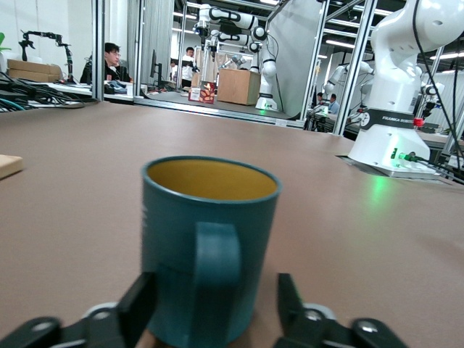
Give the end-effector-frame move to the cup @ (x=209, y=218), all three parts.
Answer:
0 millimetres left / 48 millimetres up / 39 millimetres back
